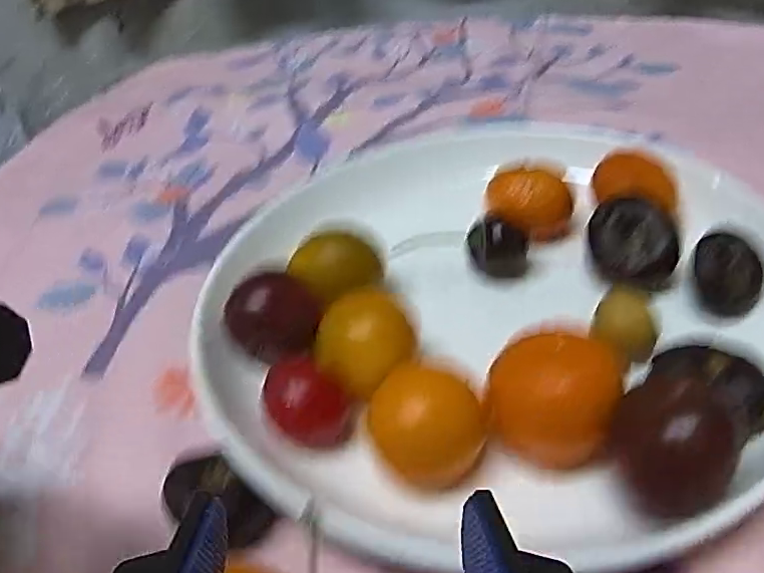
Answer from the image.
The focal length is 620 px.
In reality, the orange fruit near <422, 420> is 0.04m wide.
Comparing the plate near <411, 194> and the orange fruit near <422, 420>, the more distant object is the plate.
